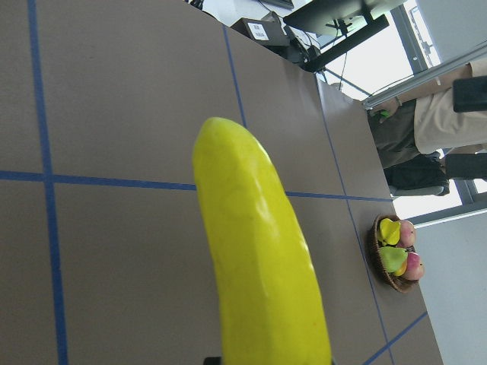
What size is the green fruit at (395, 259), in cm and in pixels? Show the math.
Real span ≈ 6.2 cm
Edges: (391, 246), (398, 268)
Span in the image = sqrt((398 - 391)^2 + (268 - 246)^2) = 23 px
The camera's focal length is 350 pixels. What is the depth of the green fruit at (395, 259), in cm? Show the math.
Distance from the camera = focal length * real span / span in the image = 350 * 6.2 / 23 = 94.3 cm
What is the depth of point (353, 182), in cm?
100.3
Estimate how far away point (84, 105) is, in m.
0.453
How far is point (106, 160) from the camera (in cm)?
45.2
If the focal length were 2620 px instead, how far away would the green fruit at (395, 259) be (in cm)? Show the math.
Distance from the camera = focal length * real span / span in the image = 2620 * 6.2 / 23 = 706.3 cm
